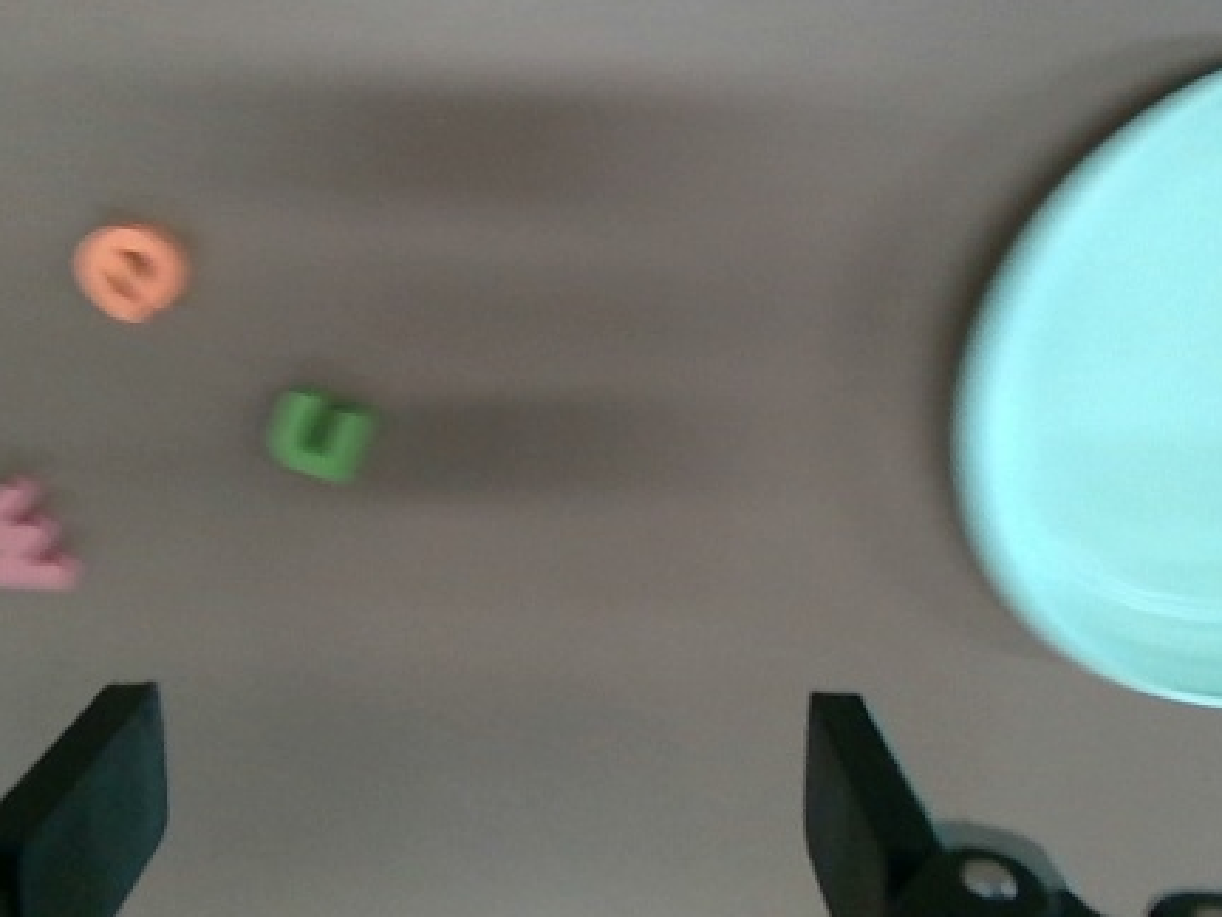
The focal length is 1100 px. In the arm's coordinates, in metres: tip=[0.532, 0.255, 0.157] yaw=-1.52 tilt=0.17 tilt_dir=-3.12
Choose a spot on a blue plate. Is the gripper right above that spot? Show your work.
Blue plate: at (1212, 394)
Where the gripper would land: (525, 364)
Gap right in the picture: about 0.200 m
Gap up in the picture: about -0.010 m
Picture right, in the arm's axes = (cos(yaw), sin(yaw)) = (cos(-1.52), sin(-1.52)) = (0.051, -0.999)
Picture up, in the arm's axes = (-sin(yaw), cos(yaw)) = (0.999, 0.051)
Move = gap right * picture right + gap up * picture up = 0.200 * (0.051, -0.999) + (-0.010) * (0.999, 0.051) = (0.000, -0.200) m
Goal = tip + move = (0.532, 0.255) + (0.000, -0.200) = (0.532, 0.055) m
Distance to move = sqrt(0.000^2 + (-0.200)^2) = 0.200 m
Lined up (within 0.02 m)? 0.200 >= 0.02, so no
